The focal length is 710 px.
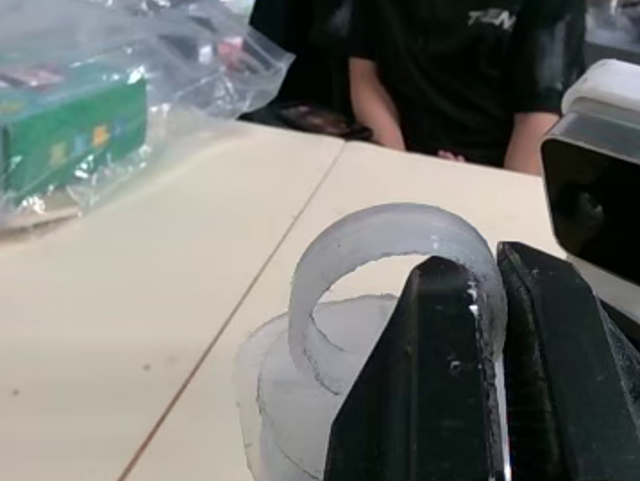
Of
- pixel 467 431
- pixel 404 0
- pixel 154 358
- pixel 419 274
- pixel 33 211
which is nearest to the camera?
pixel 467 431

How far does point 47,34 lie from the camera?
61.4 centimetres

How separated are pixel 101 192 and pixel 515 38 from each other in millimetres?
701

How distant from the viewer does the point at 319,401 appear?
0.106 meters

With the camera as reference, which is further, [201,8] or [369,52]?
[369,52]

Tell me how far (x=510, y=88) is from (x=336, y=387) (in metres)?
1.022

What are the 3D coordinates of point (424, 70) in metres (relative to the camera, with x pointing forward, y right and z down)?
(1.080, 0.164, -0.264)

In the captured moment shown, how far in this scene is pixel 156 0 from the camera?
2.195ft

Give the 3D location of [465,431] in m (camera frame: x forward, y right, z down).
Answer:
(0.060, 0.013, 0.017)

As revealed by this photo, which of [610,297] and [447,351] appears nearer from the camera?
[447,351]

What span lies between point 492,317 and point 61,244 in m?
0.472

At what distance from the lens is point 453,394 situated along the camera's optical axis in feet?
0.208

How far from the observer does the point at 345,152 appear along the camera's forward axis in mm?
678

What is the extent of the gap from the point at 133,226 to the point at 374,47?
69.0cm

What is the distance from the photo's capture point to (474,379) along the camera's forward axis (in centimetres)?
6.5

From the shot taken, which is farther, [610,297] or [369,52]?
[369,52]

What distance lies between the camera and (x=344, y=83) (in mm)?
1174

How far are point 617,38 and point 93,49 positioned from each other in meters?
1.151

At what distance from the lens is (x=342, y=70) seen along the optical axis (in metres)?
1.169

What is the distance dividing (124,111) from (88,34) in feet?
0.269

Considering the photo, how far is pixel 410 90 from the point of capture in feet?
3.633

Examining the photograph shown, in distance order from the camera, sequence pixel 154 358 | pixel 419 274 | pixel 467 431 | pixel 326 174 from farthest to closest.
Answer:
pixel 326 174 → pixel 154 358 → pixel 419 274 → pixel 467 431

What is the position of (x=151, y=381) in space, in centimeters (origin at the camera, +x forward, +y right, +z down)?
(40.5, -9.1, 7.8)
